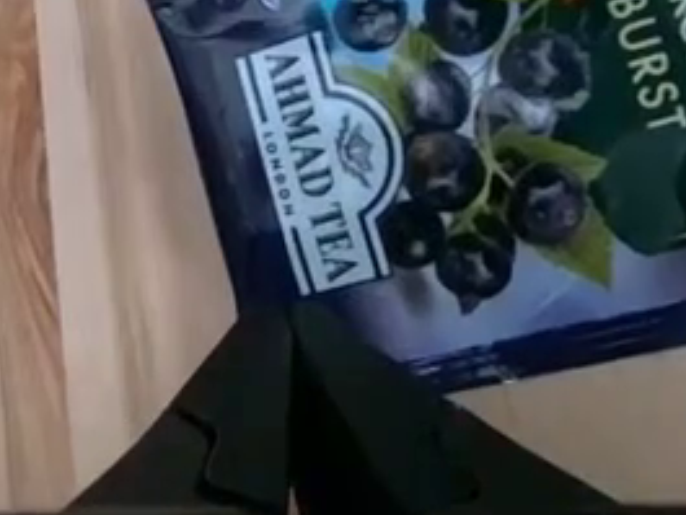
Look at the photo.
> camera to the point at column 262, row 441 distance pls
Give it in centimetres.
The point at column 262, row 441 sits about 6.9 cm away.
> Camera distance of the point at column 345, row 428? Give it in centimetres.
Approximately 7.6 cm.
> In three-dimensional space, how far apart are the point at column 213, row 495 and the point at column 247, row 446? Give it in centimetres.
0.8 cm
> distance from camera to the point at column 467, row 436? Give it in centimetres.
7.3 cm.
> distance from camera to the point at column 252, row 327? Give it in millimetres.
Somewhere near 96 mm.
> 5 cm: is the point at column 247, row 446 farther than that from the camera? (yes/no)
yes
